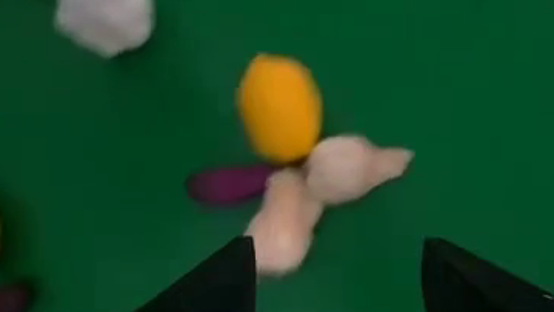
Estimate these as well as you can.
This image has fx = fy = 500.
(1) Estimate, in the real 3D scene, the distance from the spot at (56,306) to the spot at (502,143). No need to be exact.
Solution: 0.32 m
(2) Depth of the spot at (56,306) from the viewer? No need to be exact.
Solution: 0.35 m
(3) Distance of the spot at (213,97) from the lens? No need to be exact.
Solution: 0.36 m
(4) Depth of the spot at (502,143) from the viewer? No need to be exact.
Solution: 0.32 m
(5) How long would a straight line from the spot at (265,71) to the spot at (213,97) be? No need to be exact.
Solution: 0.06 m
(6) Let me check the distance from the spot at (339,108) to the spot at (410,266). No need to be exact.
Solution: 0.12 m
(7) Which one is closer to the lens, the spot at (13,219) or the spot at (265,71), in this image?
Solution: The spot at (265,71)
